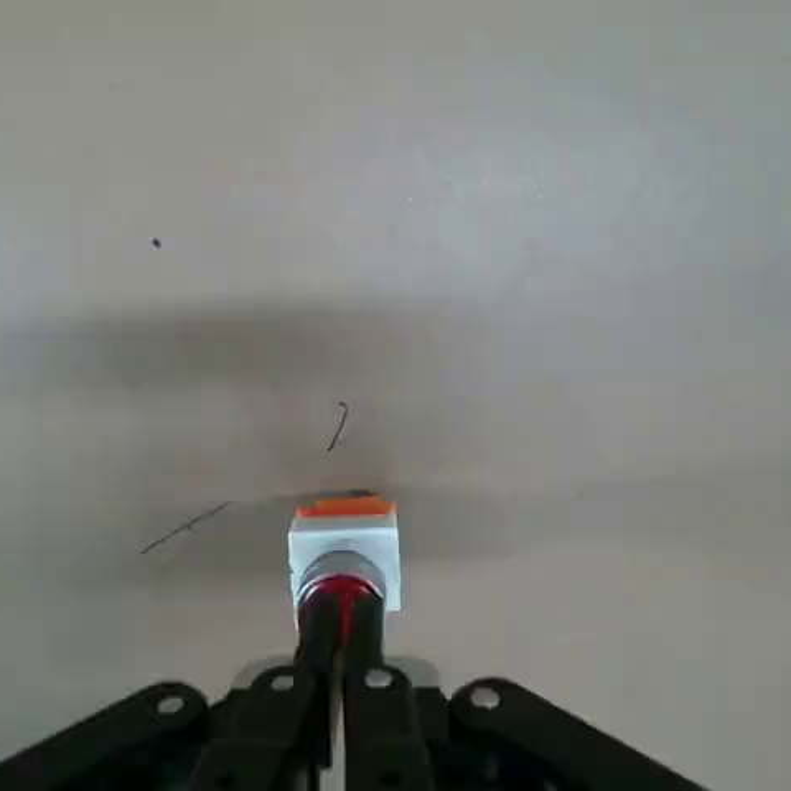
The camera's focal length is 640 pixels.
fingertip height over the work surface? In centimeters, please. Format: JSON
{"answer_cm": 10.2}

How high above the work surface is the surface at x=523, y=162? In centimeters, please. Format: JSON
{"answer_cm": 0.0}

